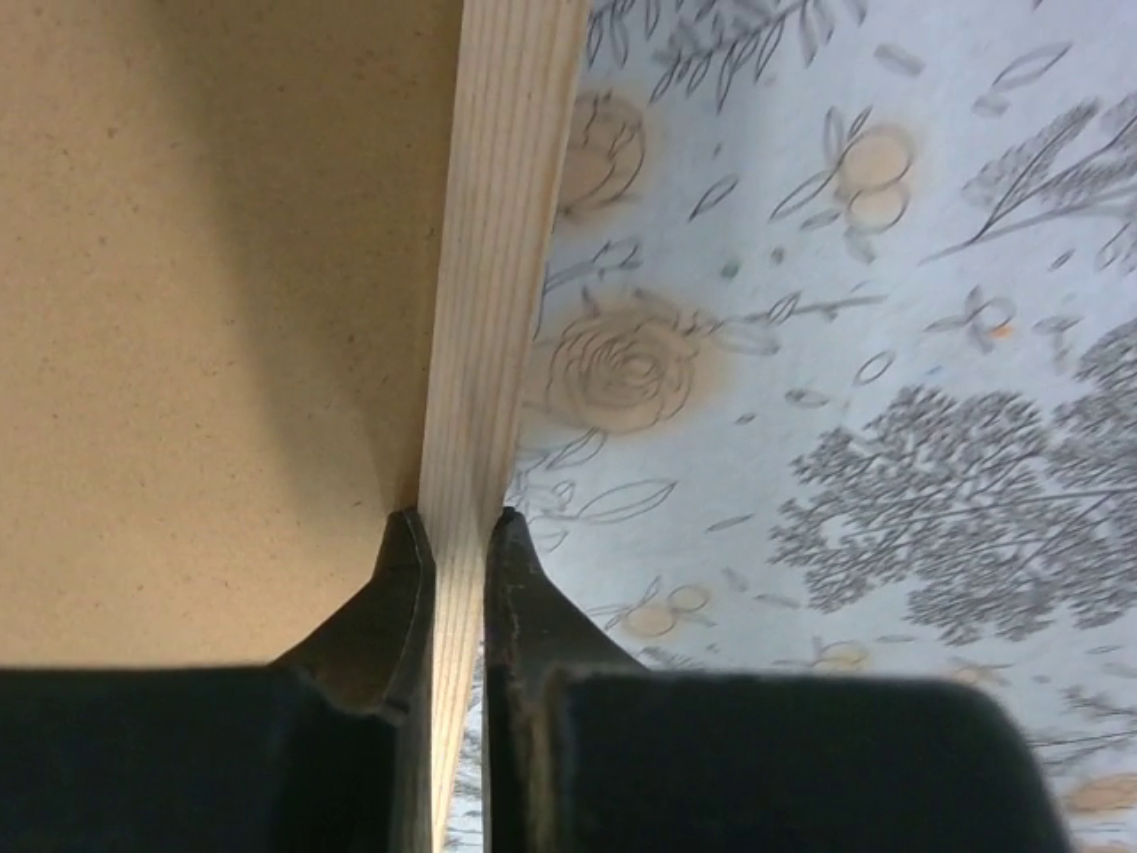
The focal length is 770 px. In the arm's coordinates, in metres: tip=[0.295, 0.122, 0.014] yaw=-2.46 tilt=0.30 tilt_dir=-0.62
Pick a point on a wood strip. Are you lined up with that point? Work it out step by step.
Wood strip: pixel (523, 36)
Where the gripper would land: (464, 506)
Offset right in the image ≈ 0.009 m
Offset up in the image ≈ 0.086 m
Image right, in the arm's axes = (cos(yaw), sin(yaw)) = (cos(-2.46), sin(-2.46)) = (-0.777, -0.630)
Image up, in the arm's axes = (-sin(yaw), cos(yaw)) = (0.630, -0.777)
Move = offset right × image right + offset up × image up = 0.009 × (-0.777, -0.630) + 0.086 × (0.630, -0.777) = (0.047, -0.072) m
Target = tip + move = (0.295, 0.122) + (0.047, -0.072) = (0.342, 0.050) m
Length of the move = √(0.047² + (-0.072)²) = 0.086 m
Lined up (within 0.02 m)? 0.086 ≥ 0.02, so no
